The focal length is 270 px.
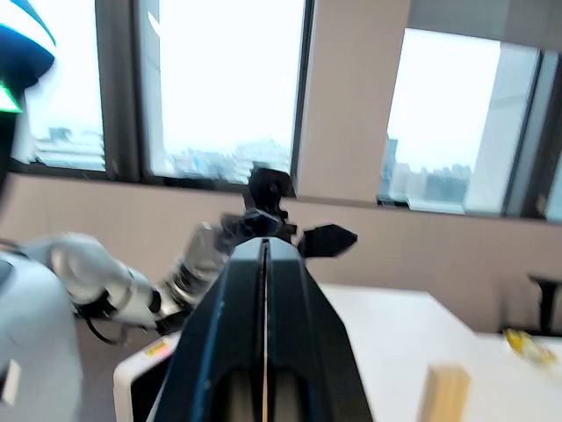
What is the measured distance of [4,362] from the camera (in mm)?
222

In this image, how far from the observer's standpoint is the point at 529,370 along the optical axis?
573mm

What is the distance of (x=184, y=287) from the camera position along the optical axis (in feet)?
1.273

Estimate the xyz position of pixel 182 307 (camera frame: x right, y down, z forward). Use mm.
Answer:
(-143, 121, 400)

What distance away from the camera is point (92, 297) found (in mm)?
322

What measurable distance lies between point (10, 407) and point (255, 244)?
0.988ft

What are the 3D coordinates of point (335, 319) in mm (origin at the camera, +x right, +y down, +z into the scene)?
(14, 22, 64)

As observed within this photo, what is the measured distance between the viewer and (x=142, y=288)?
1.235 ft

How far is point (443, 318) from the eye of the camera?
2.512 ft

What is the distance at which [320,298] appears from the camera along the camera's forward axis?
0.067 meters

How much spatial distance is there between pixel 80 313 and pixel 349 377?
15.13 inches

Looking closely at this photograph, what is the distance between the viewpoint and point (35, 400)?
248 mm

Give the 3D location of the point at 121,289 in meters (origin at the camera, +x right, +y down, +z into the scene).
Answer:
(-0.201, 0.081, 0.344)

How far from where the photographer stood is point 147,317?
384 mm

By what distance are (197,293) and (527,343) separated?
0.824m
